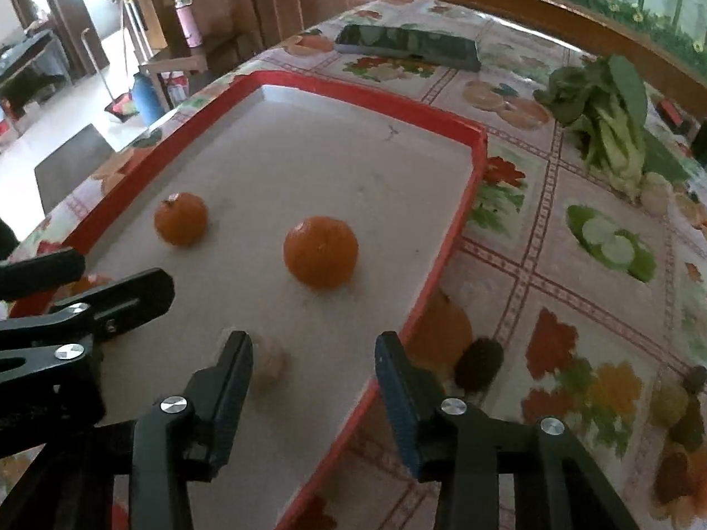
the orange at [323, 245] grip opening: 3.5 cm.
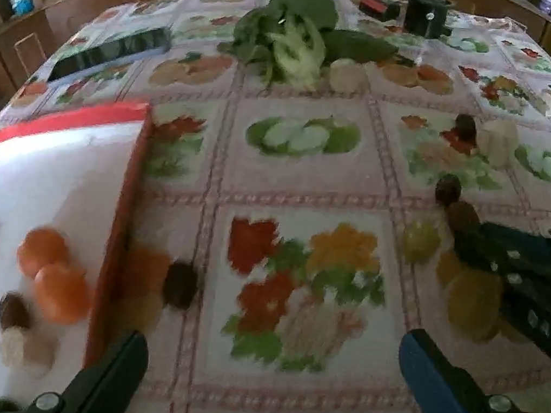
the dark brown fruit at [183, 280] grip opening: 1.8 cm.
